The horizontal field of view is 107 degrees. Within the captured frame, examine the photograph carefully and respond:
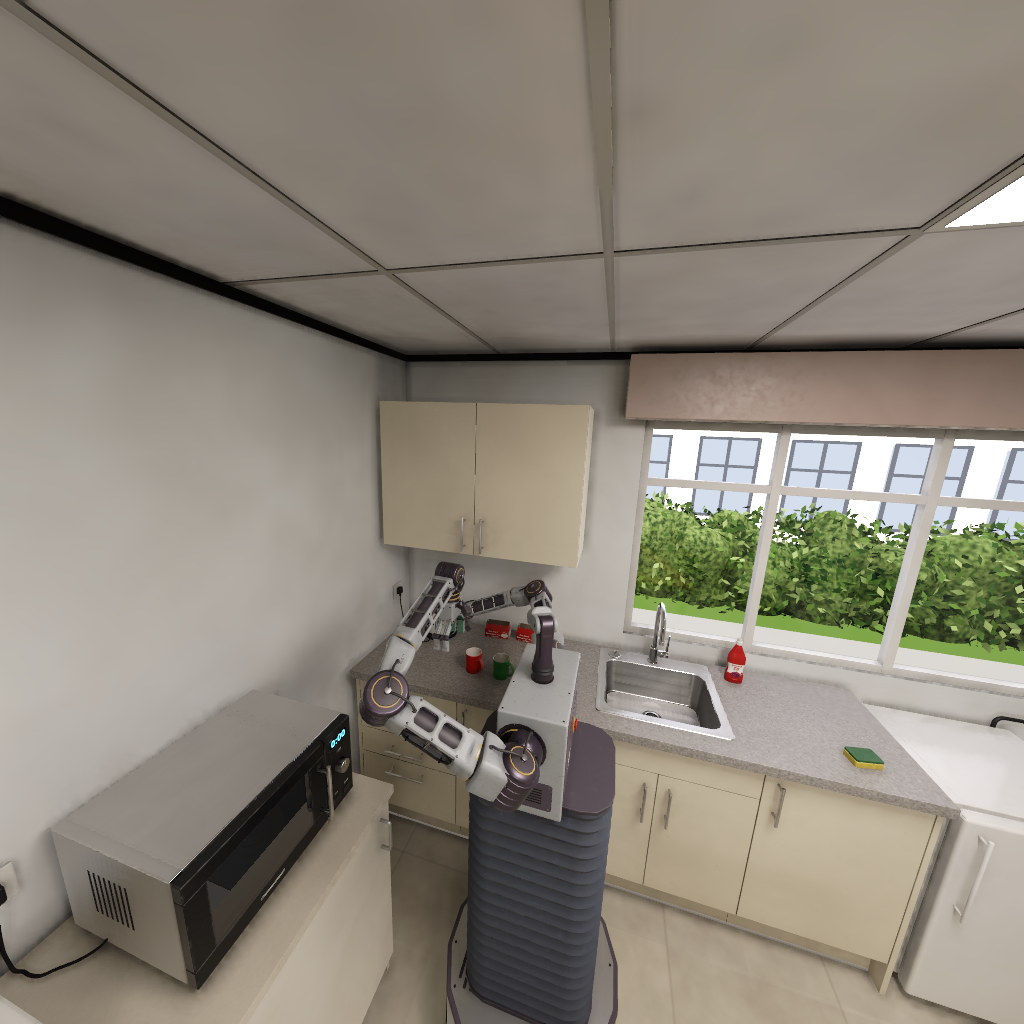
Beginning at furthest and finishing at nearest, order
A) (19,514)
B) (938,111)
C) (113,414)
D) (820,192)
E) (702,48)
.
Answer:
(113,414), (19,514), (820,192), (938,111), (702,48)

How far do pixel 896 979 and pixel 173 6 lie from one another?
3.182m

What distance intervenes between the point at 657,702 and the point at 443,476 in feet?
5.103

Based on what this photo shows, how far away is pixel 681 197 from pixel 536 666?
3.587ft

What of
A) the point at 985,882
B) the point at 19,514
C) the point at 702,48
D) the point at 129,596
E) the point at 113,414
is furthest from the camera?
the point at 985,882

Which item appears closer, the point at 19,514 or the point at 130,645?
the point at 19,514

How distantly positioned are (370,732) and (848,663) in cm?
235.3

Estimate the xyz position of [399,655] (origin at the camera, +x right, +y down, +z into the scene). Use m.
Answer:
(-0.280, 0.357, 0.937)

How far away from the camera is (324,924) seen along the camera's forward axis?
3.345 feet

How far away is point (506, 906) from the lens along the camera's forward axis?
1.106 metres

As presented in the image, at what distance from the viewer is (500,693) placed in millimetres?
1671

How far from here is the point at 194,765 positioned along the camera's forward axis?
3.259ft

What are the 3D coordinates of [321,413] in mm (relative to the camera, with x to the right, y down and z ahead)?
(-778, -402, 1539)

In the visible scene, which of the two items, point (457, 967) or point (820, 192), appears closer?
point (820, 192)

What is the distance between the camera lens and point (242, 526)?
1.252 m

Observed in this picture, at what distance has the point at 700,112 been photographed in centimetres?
47.3

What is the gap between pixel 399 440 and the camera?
1.828 m

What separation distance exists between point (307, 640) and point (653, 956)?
1900 mm

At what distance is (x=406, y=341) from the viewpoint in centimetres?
177.2

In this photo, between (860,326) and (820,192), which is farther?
(860,326)

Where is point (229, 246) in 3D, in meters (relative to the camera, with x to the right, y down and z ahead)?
(-0.664, -0.624, 0.886)

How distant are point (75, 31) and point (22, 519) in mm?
850

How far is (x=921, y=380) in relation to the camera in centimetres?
140.3
